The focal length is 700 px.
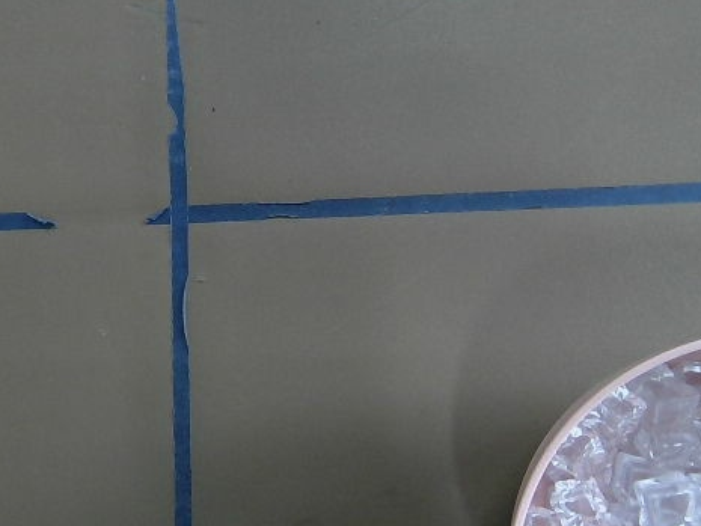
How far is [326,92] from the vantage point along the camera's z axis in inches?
15.14

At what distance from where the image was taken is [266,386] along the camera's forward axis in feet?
1.249

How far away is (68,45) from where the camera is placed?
395 mm

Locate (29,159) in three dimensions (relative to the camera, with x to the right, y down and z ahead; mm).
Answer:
(-185, -60, 394)

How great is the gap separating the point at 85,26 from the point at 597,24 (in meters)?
0.280

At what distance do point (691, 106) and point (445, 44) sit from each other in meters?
0.129

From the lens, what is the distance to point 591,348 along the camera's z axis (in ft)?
1.218

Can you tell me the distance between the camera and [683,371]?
0.314 meters

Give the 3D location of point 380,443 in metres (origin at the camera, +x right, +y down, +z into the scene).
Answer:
(0.016, 0.098, 0.376)

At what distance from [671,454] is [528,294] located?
0.102 metres

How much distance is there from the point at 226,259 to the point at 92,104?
11.8 cm

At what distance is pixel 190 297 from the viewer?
15.17 inches

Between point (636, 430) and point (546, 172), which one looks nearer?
point (636, 430)

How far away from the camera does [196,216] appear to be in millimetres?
387

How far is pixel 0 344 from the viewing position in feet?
1.283

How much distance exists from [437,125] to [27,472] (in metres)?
0.304

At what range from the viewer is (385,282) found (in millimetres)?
379

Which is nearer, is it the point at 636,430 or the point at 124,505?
the point at 636,430

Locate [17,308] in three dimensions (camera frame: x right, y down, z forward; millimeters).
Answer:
(-193, 26, 391)

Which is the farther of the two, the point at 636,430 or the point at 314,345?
the point at 314,345

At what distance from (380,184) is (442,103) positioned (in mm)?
54
